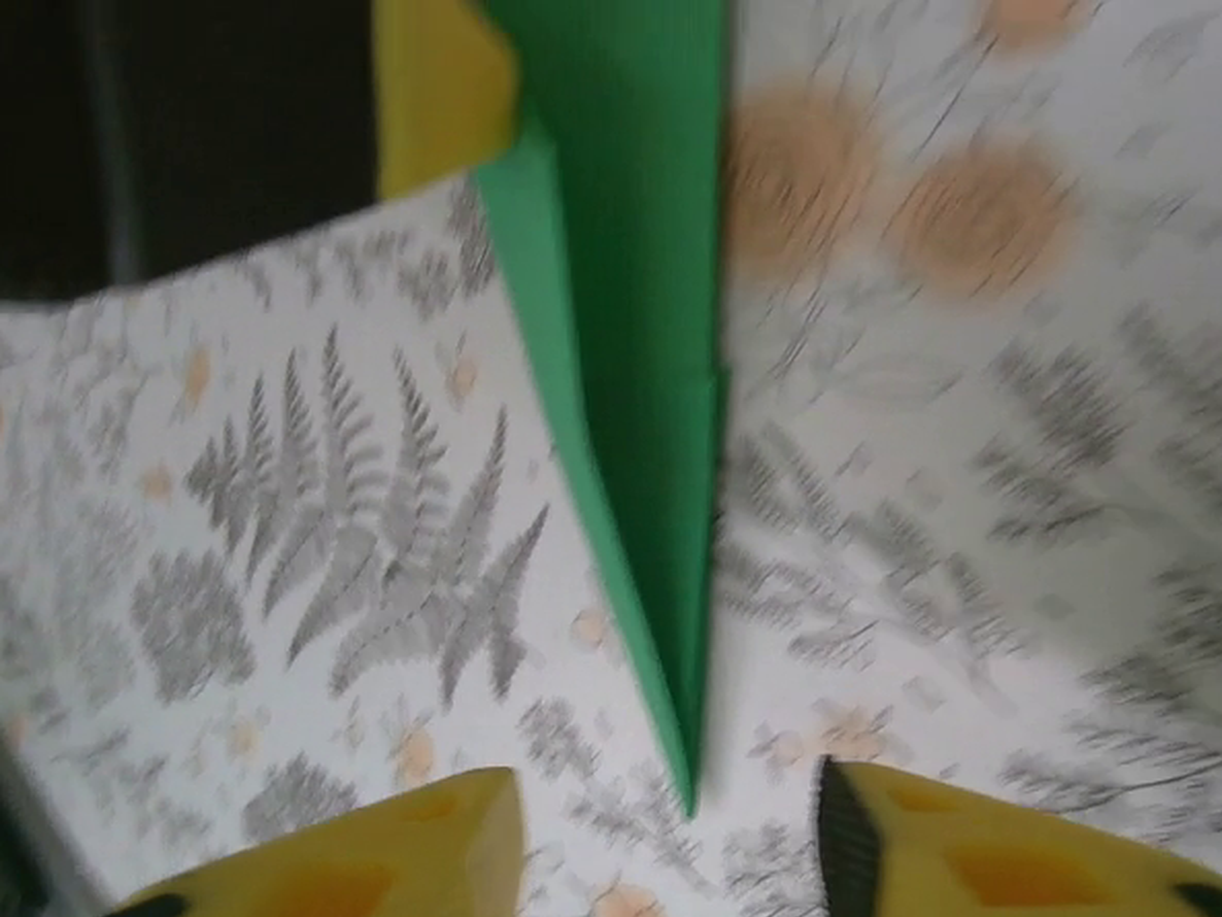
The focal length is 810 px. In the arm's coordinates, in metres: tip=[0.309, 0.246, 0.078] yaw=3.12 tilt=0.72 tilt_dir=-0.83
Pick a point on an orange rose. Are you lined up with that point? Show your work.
Orange rose: pixel (981, 225)
Spot straight below the gripper: (861, 697)
Offset right in the picture: about 0.026 m
Offset up in the picture: about 0.086 m
Picture right, in the arm's axes = (cos(yaw), sin(yaw)) = (cos(3.12), sin(3.12)) = (-1.000, 0.022)
Picture up, in the arm's axes = (-sin(yaw), cos(yaw)) = (-0.022, -1.000)
Move = offset right * picture right + offset up * picture up = 0.026 * (-1.000, 0.022) + 0.086 * (-0.022, -1.000) = (-0.028, -0.085) m
New position = tip + move = (0.309, 0.246) + (-0.028, -0.085) = (0.281, 0.161) m
Distance to move = sqrt((-0.028)^2 + (-0.085)^2) = 0.089 m
Lined up (within 0.02 m)? 0.089 >= 0.02, so no
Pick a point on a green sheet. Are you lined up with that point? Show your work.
Green sheet: pixel (625, 73)
Spot straight below the gripper: (861, 697)
Offset right in the picture: about -0.043 m
Offset up in the picture: about 0.131 m
Picture right, in the arm's axes = (cos(yaw), sin(yaw)) = (cos(3.12), sin(3.12)) = (-1.000, 0.022)
Picture up, in the arm's axes = (-sin(yaw), cos(yaw)) = (-0.022, -1.000)
Move = offset right * picture right + offset up * picture up = -0.043 * (-1.000, 0.022) + 0.131 * (-0.022, -1.000) = (0.040, -0.132) m
New position = tip + move = (0.309, 0.246) + (0.040, -0.132) = (0.349, 0.114) m
Distance to move = sqrt(0.040^2 + (-0.132)^2) = 0.138 m
Lined up (within 0.02 m)? 0.138 >= 0.02, so no
